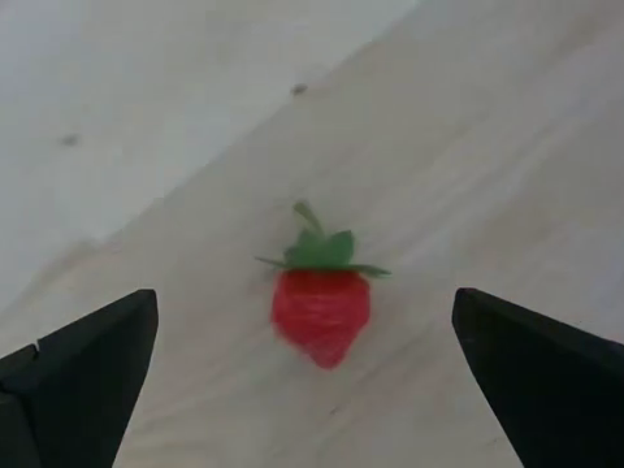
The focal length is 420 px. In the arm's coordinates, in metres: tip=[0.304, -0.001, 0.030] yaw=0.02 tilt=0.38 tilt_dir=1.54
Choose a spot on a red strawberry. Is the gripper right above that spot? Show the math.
Red strawberry: at (323, 319)
Spot straight below the gripper: (305, 305)
Gap right in the image ~ 0.005 m
Gap up in the image ~ -0.004 m
Image right, in the arm's axes = (cos(yaw), sin(yaw)) = (cos(0.02), sin(0.02)) = (1.000, 0.020)
Image up, in the arm's axes = (-sin(yaw), cos(yaw)) = (-0.020, 1.000)
Move = gap right * image right + gap up * image up = 0.005 * (1.000, 0.020) + (-0.004) * (-0.020, 1.000) = (0.005, -0.004) m
Goal = tip + move = (0.304, -0.001) + (0.005, -0.004) = (0.309, -0.005) m
Distance to move = sqrt(0.005**2 + (-0.004)**2) = 0.006 m
Lined up (within 0.02 m)? 0.006 < 0.02, so yes
